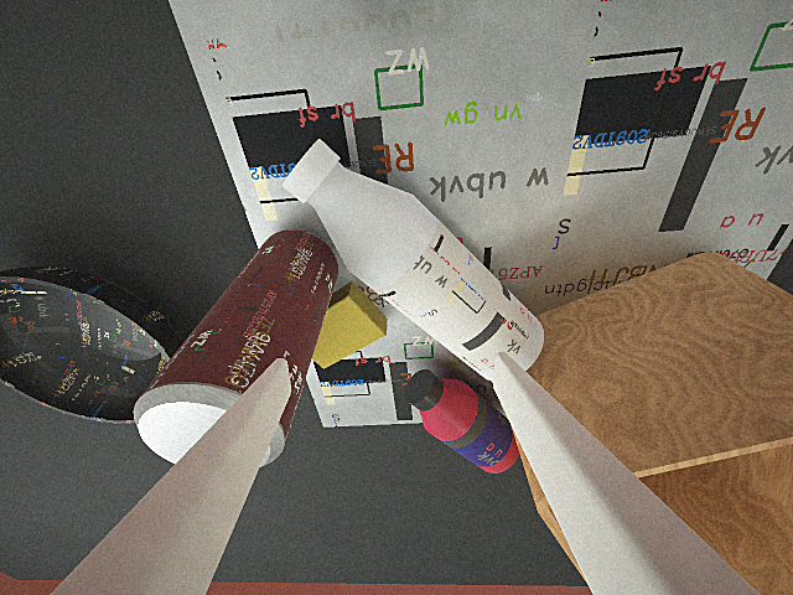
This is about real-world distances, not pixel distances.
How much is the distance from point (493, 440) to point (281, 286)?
0.212 m.
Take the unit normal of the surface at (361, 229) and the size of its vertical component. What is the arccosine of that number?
24°.
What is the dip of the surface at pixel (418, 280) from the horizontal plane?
8°.
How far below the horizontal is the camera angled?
55°.
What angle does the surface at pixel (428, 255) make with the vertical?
54°.
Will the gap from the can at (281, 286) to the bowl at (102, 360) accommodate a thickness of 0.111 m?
No.
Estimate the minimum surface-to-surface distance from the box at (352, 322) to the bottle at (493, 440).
0.052 m.
